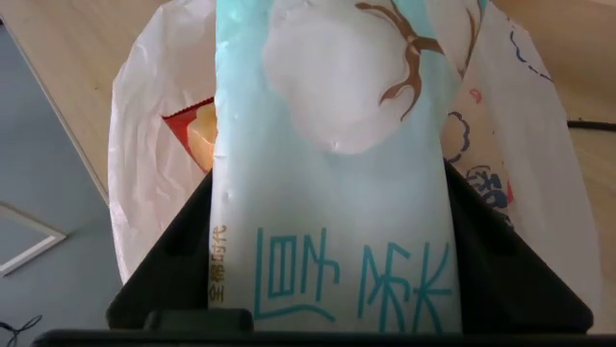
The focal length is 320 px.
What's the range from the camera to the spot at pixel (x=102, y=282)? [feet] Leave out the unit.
3.9
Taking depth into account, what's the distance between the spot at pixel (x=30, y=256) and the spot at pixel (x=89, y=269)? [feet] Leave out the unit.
0.9
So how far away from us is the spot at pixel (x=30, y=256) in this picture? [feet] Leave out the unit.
4.2
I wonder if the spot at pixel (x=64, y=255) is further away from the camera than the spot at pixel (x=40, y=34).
yes
